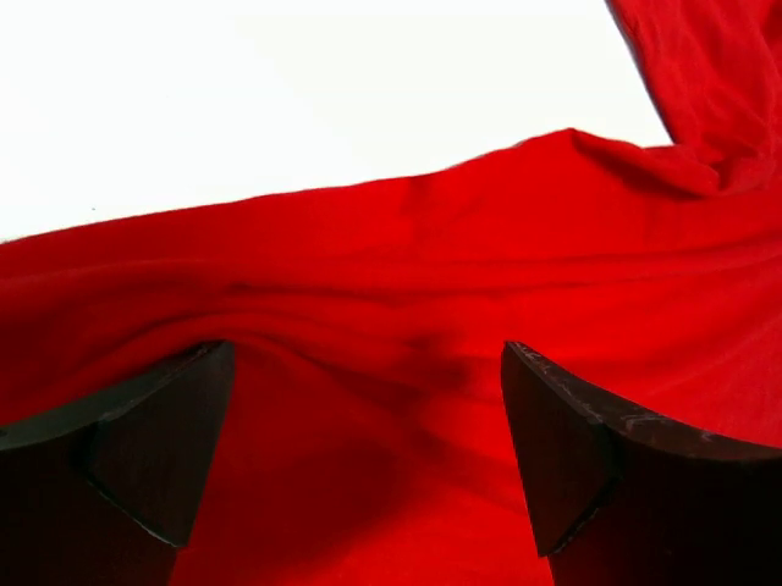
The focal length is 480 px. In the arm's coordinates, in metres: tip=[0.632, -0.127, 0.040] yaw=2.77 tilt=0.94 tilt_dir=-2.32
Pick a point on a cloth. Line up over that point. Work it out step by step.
Cloth: pixel (370, 299)
Going straight down, the gripper lands at: (342, 344)
Error right in the image ≈ 0.011 m
Error up in the image ≈ 0.016 m
Image right, in the arm's axes = (cos(yaw), sin(yaw)) = (cos(2.77), sin(2.77)) = (-0.932, 0.363)
Image up, in the arm's axes = (-sin(yaw), cos(yaw)) = (-0.363, -0.932)
Move = error right × image right + error up × image up = 0.011 × (-0.932, 0.363) + 0.016 × (-0.363, -0.932) = (-0.016, -0.011) m
New position = tip + move = (0.632, -0.127) + (-0.016, -0.011) = (0.616, -0.138) m
Distance to move = √((-0.016)² + (-0.011)²) = 0.019 m
Already lined up (within 0.02 m)? 0.019 < 0.02, so yes
